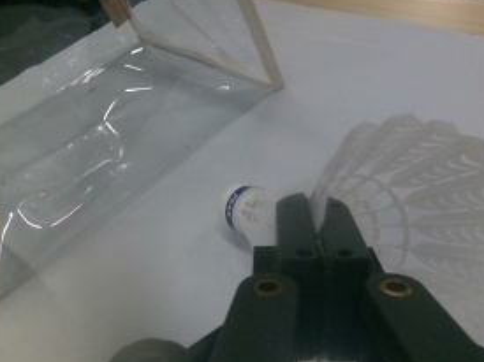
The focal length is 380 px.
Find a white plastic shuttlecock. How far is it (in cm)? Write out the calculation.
Pixel: (247, 206)
Edge pixels: (247, 185), (247, 239)
Apparent size = 239 - 185 = 54 px
Real size ≈ 2.8 cm
Distance from the camera = focal length * real size / apparent size = 380 * 2.8 / 54 = 19.7 cm
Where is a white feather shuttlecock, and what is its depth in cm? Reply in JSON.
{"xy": [416, 180], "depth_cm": 16.2}
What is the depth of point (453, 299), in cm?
13.8
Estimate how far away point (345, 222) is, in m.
0.098
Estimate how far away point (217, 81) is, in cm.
32.0
